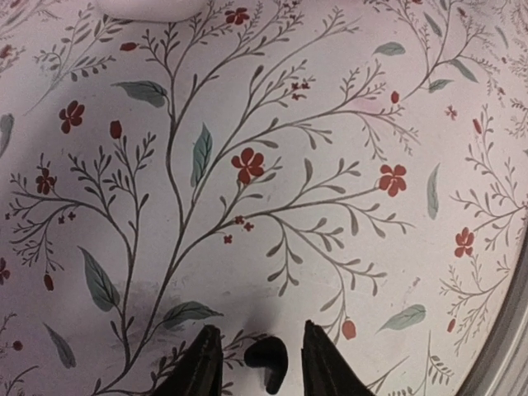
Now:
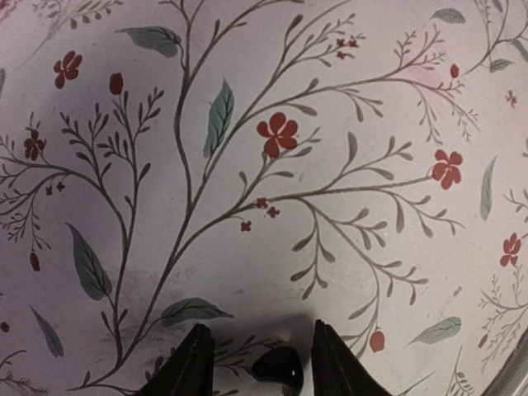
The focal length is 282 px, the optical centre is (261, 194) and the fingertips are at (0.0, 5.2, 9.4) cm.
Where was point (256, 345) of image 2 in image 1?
[244, 338]
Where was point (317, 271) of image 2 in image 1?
[288, 271]
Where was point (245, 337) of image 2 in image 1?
[235, 332]
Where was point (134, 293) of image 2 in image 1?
[139, 301]
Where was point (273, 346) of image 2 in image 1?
[258, 339]
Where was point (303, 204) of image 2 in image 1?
[272, 218]
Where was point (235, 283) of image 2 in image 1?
[222, 286]
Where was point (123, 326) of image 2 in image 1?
[130, 332]
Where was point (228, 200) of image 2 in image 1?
[213, 219]
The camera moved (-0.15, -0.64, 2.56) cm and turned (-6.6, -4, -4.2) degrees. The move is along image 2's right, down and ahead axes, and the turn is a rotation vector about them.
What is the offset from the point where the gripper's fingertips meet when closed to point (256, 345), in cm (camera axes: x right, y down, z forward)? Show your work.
In image 1: (244, 338)
Lens distortion: large, but it has little effect on this depth
Corrected for the turn = (244, 338) rotated by (6.6, 4, 4.2) degrees = (255, 298)
Parallax in y = 298 - 345 = -47 px
Pixels from centre = 298 - 194 = 104 px
Depth = (focal length × move down - pixels from centre × move ahead) / parallax = (282 × (-0.64) - 104 × 2.56) / (-47) = (-180.48 - 266.24) / (-47) = -446.72 / (-47) = 9.5 cm
Right of the camera ≈ -0.2 cm
Down from the camera ≈ 5.6 cm
From the fingertips = (right, down, depth) - fingertips = (-0.2, 5.6, 9.5) - (0.0, 5.2, 9.4) = (-0.2, 0.4, 0.1) cm
Is that point where the fingertips would close? yes
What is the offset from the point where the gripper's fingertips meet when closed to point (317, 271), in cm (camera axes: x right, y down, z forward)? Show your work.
In image 1: (288, 271)
Lens distortion: small
Corrected for the turn = (288, 271) rotated by (6.6, 4, 4.2) degrees = (303, 240)
Parallax in y = 240 - 271 = -31 px
Pixels from centre = 240 - 194 = 46 px
Depth = (focal length × move down - pixels from centre × move ahead) / parallax = (282 × (-0.64) - 46 × 2.56) / (-31) = (-180.48 - 117.76) / (-31) = -298.24 / (-31) = 9.6 cm
Right of the camera = (x - centre x) × depth / focal length = (317 - 261) × 9.6 / 282 = 1.9 cm
Down from the camera = (y - centre y) × depth / focal length = (271 - 194) × 9.6 / 282 = 2.6 cm
From the fingertips = (right, down, depth) - fingertips = (1.9, 2.6, 9.6) - (0.0, 5.2, 9.4) = (1.9, -2.6, 0.2) cm
Is that point where the fingertips would close? no
